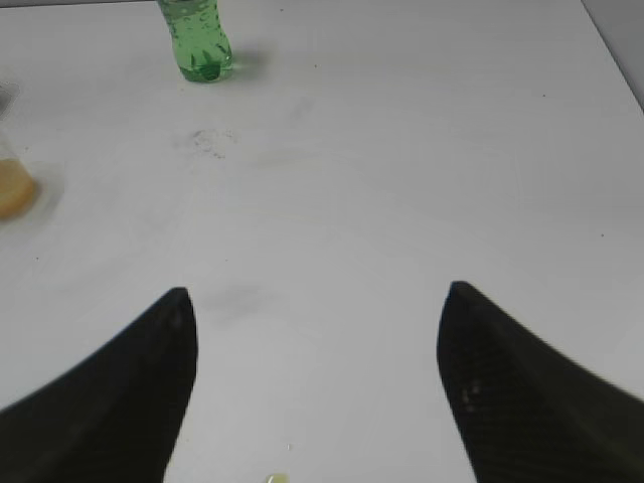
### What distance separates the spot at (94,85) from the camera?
roughly 55.1 cm

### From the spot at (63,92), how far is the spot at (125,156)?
roughly 14.0 cm

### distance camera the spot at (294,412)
roughly 32.8 cm

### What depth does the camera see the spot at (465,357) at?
roughly 10.6 cm

